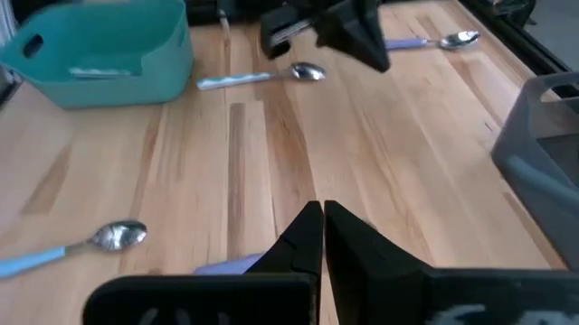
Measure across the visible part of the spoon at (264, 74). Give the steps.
Actual span ~ 17.3 cm
Endpoints: (200, 80), (323, 70)
Apparent span = sqrt((323 - 200)**2 + (80 - 70)**2) = 123 px
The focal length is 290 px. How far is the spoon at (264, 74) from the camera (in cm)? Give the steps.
Depth = focal length * actual span / apparent span = 290 * 17.3 / 123 = 40.8 cm
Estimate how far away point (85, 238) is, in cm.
27.9
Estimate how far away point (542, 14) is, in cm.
208.0
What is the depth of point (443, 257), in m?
0.251
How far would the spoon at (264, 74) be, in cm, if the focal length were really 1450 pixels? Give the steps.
Depth = focal length * actual span / apparent span = 1450 * 17.3 / 123 = 203.9 cm
